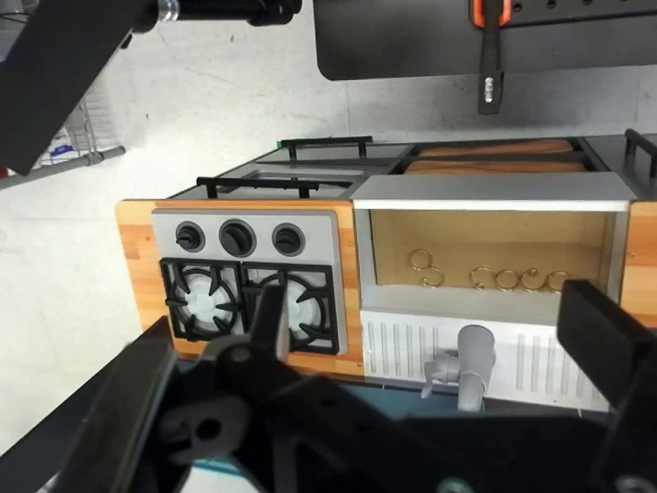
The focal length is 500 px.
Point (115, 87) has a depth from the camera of 1.51 m.
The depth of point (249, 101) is 1.38 m.
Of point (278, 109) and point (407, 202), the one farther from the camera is point (278, 109).
